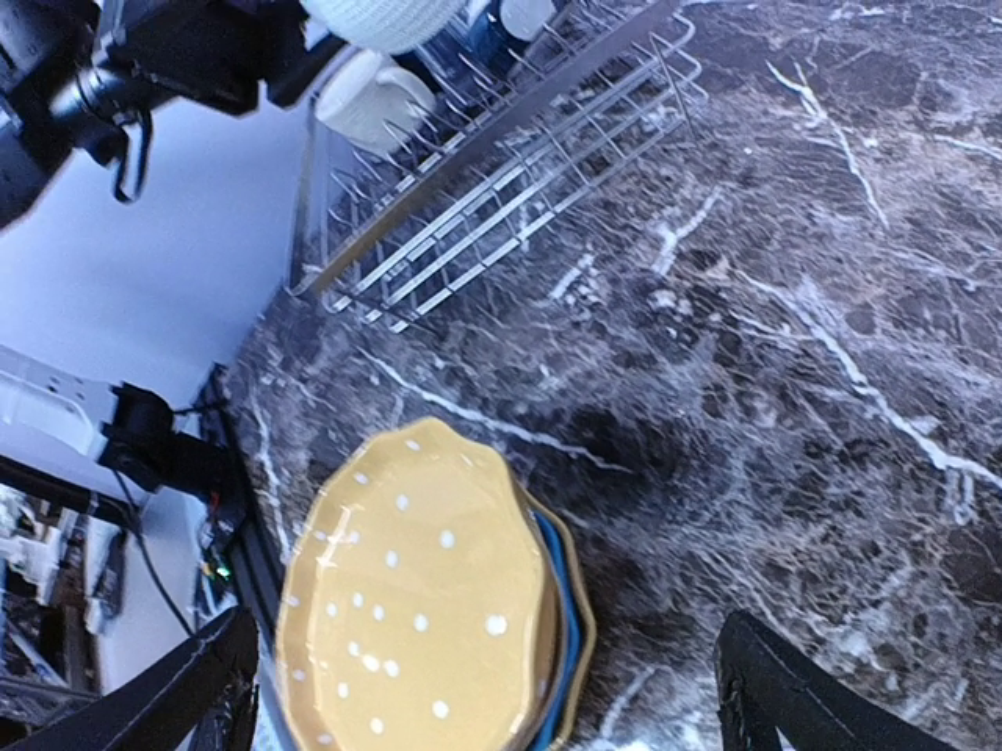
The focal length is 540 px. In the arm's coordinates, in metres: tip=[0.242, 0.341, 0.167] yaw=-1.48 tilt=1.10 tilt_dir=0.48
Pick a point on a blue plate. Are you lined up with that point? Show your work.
Blue plate: at (569, 621)
Spot straight below the gripper: (706, 640)
Error right in the picture: about -0.043 m
Error up in the picture: about 0.013 m
Picture right, in the arm's axes = (cos(yaw), sin(yaw)) = (cos(-1.48), sin(-1.48)) = (0.091, -0.996)
Picture up, in the arm's axes = (-sin(yaw), cos(yaw)) = (0.996, 0.091)
Move = error right * picture right + error up * picture up = -0.043 * (0.091, -0.996) + 0.013 * (0.996, 0.091) = (0.009, 0.044) m
Goal = tip + move = (0.242, 0.341) + (0.009, 0.044) = (0.251, 0.385) m
Length of the move = sqrt(0.009^2 + 0.044^2) = 0.045 m
Lined up (within 0.02 m)? 0.045 >= 0.02, so no
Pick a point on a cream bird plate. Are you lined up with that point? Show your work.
Cream bird plate: at (423, 640)
Spot straight below the gripper: (706, 640)
Error right in the picture: about -0.109 m
Error up in the picture: about 0.007 m
Picture right, in the arm's axes = (cos(yaw), sin(yaw)) = (cos(-1.48), sin(-1.48)) = (0.091, -0.996)
Picture up, in the arm's axes = (-sin(yaw), cos(yaw)) = (0.996, 0.091)
Move = error right * picture right + error up * picture up = -0.109 * (0.091, -0.996) + 0.007 * (0.996, 0.091) = (-0.003, 0.109) m
Goal = tip + move = (0.242, 0.341) + (-0.003, 0.109) = (0.239, 0.450) m
Length of the move = sqrt((-0.003)^2 + 0.109^2) = 0.109 m
Lined up (within 0.02 m)? 0.109 >= 0.02, so no
